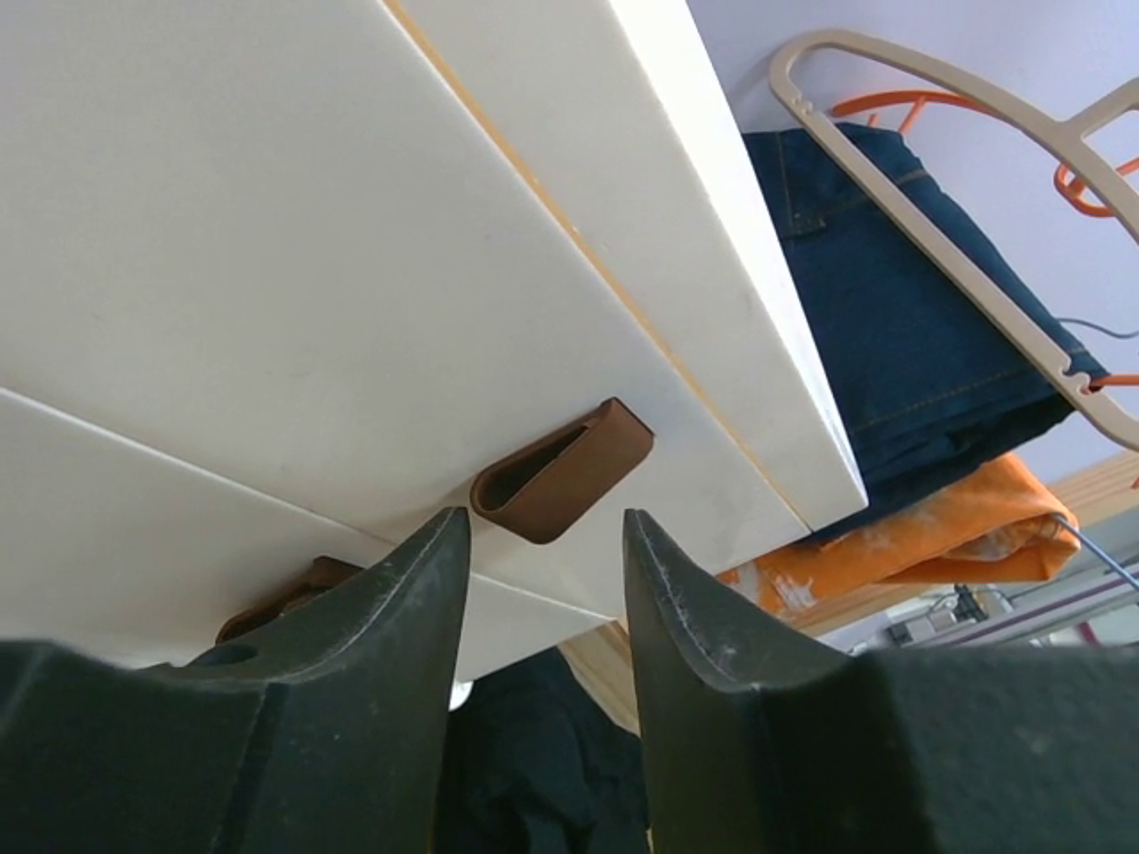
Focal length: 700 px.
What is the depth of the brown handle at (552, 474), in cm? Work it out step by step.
Real span ~ 3.5 cm
Opposite edges: (498, 524), (625, 407)
Apparent span = sqrt((625 - 498)**2 + (524 - 407)**2) = 173 px
Distance from the camera = focal length * real span / apparent span = 700 * 3.5 / 173 = 14.2 cm
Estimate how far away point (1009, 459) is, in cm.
48.4
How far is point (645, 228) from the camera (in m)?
0.099
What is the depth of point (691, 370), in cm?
13.1
